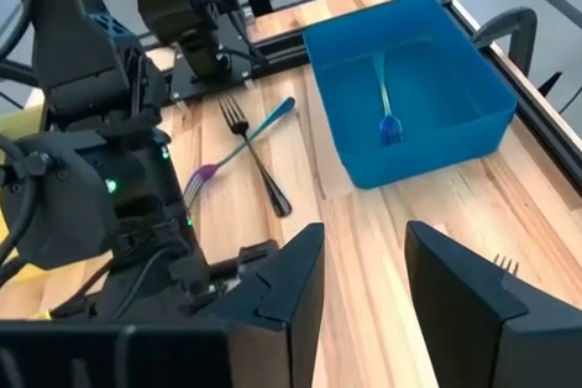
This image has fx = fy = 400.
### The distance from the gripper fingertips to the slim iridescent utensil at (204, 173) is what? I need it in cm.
About 41.5cm straight-line.

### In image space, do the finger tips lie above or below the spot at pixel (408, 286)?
In the picture, the finger tips are above the spot at pixel (408, 286).

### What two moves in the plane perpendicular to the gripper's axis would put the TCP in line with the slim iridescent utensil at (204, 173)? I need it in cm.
Shift 16.6cm to the left and 12.3cm down.

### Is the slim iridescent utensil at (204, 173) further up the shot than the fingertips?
Yes.

